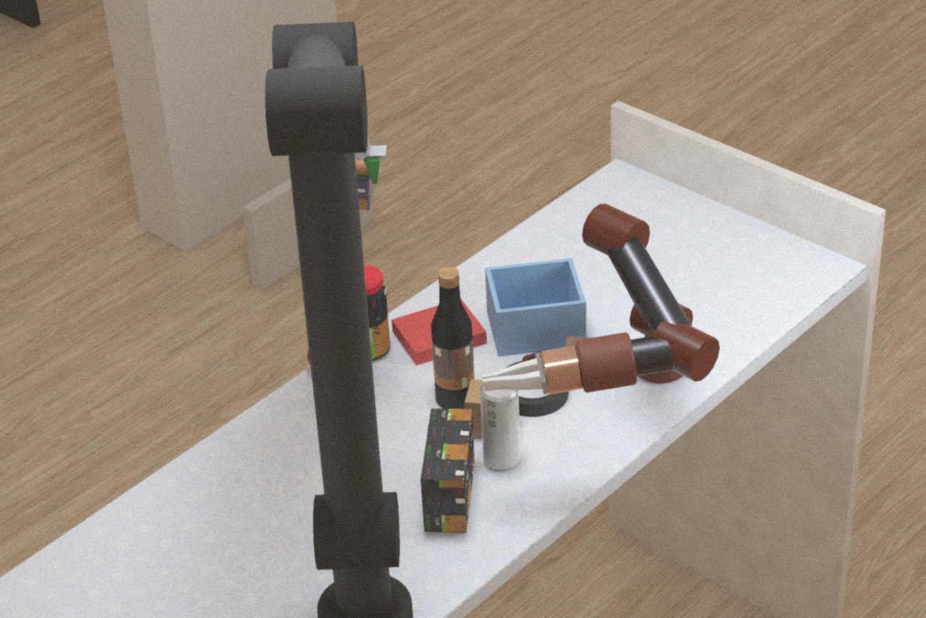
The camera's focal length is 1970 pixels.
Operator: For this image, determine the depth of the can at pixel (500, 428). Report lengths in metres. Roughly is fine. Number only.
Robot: 2.8
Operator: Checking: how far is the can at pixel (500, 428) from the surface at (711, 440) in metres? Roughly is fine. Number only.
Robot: 1.0
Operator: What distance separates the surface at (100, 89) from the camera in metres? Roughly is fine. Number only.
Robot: 5.4
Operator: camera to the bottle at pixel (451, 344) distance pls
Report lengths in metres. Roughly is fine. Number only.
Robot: 2.8
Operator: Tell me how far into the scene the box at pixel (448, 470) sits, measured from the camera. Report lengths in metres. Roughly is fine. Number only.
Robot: 2.7
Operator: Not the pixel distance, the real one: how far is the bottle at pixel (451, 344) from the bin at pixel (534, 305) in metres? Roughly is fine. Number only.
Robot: 0.2
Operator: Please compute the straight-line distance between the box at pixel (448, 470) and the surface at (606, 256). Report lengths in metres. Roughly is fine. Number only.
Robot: 0.7
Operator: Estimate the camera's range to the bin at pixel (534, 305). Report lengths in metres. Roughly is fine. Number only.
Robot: 3.0
